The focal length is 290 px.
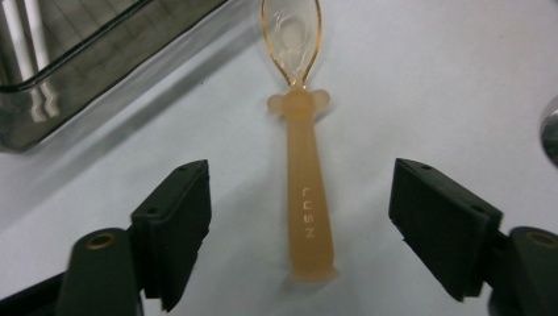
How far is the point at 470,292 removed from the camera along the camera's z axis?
68mm

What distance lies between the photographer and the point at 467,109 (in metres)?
0.133

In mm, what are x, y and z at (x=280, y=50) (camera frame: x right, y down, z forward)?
(1, -52, 138)

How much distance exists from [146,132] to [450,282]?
131mm

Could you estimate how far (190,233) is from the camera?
0.077m

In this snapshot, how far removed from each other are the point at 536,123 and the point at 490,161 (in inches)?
1.13

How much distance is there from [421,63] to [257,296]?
132 mm

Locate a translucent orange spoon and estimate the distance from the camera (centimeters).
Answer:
(305, 198), 11.5 centimeters

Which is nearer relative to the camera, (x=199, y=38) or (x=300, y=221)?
(x=300, y=221)

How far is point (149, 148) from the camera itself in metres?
0.134

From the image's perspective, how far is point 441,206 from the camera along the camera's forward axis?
2.82 inches

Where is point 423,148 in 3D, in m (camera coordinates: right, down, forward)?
(0.066, -0.005, 0.131)

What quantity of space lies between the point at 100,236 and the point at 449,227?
0.082m

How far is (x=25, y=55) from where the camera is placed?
0.440 feet

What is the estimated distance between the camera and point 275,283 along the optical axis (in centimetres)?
12.5

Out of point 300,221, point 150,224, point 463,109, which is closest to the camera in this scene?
point 150,224

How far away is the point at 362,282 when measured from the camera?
12.4 centimetres

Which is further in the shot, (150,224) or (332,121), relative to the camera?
(332,121)
